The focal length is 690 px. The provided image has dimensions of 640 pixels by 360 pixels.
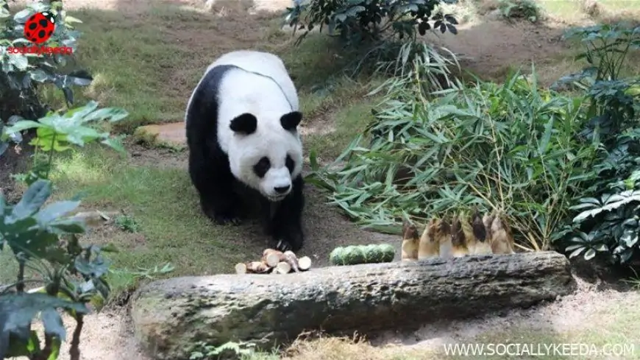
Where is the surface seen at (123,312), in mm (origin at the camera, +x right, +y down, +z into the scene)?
(-1123, 759, 3963)

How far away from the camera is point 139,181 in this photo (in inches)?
223

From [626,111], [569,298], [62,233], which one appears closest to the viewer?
[62,233]

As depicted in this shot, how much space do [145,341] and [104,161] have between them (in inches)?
112

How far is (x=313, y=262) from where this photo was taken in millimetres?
4773

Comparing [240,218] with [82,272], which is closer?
[82,272]

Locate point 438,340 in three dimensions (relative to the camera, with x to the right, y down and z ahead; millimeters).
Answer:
(638, 866, 3736)

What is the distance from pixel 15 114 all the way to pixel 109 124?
3.17ft

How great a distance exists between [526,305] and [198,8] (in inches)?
308

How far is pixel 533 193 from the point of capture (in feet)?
16.3

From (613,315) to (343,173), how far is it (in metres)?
2.47

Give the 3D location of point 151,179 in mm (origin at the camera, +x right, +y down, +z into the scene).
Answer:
(-1393, -6, 5730)

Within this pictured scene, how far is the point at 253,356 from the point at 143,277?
3.47 feet

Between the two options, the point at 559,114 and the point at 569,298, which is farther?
the point at 559,114

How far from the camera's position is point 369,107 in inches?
274

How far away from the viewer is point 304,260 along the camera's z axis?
4.30m

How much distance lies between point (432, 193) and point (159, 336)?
2615 mm

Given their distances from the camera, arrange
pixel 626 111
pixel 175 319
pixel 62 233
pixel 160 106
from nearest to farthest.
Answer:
pixel 62 233 → pixel 175 319 → pixel 626 111 → pixel 160 106

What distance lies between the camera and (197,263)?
4434 mm

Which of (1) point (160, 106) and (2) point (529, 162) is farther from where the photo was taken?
(1) point (160, 106)

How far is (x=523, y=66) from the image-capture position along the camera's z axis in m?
7.92

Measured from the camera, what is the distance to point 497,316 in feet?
13.0

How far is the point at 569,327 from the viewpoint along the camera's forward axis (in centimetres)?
383
